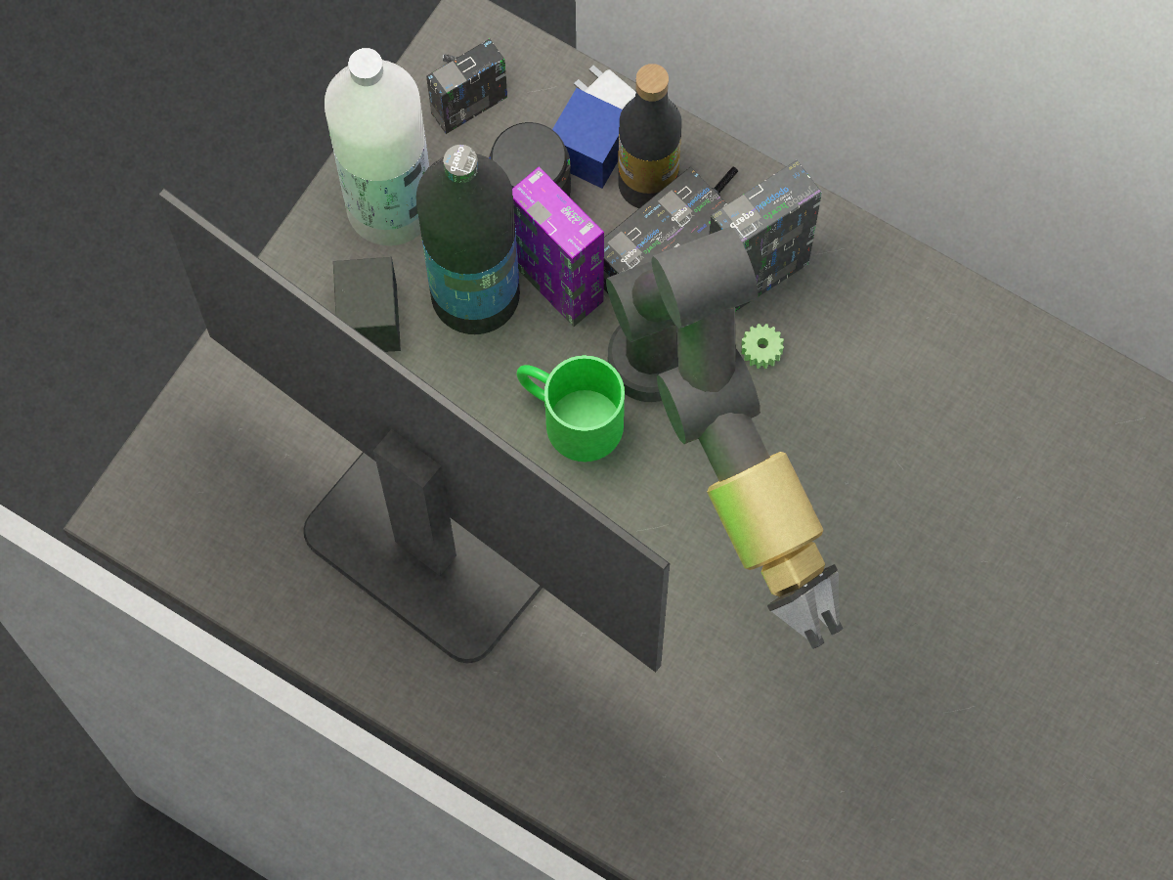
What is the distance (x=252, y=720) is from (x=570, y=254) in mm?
560

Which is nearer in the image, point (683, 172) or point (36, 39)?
point (683, 172)

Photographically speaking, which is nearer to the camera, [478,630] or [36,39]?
[478,630]

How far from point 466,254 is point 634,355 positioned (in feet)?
0.69

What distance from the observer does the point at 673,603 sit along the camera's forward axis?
261.1cm

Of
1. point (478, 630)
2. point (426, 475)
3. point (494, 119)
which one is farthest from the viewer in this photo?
point (494, 119)

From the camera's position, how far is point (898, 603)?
2.61 m

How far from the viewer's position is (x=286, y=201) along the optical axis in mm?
3691

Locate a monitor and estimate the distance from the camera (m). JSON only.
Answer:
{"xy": [422, 475], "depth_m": 2.358}

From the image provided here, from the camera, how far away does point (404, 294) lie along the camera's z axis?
8.907ft

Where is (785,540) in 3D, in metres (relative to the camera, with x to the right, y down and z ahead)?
(0.165, 0.083, 2.284)

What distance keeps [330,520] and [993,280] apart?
3.444 feet

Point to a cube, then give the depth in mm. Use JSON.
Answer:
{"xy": [590, 136], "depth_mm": 2703}

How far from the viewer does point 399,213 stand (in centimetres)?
266.3

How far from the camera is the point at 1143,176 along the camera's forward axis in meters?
2.90

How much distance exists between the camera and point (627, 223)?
265.3cm

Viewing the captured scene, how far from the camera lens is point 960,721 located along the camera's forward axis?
2.57 metres

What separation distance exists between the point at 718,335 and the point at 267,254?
2.109 feet

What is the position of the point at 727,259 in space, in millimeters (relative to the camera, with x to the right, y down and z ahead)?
(114, -146, 2221)
